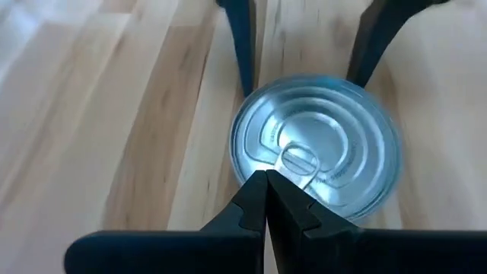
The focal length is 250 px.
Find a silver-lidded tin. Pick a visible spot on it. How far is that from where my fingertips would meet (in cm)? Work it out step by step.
Where the fingertips would meet: at (268, 182), depth ≈ 11.0 cm
Silver-lidded tin: at (313, 129), depth ≈ 12.6 cm
Ahead = object depth - fingertip depth = 12.6 - 11.0 = 1.6 cm
Right of the fingertips ≈ 2.5 cm
Down from the fingertips ≈ -2.4 cm
Distance = sqrt(ahead^2 + right^2 + down^2) = sqrt(1.6^2 + 2.5^2 + (-2.4)^2) = 3.8 cm
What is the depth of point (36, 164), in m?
0.167
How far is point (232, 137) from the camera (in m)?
0.128
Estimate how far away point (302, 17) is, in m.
0.217
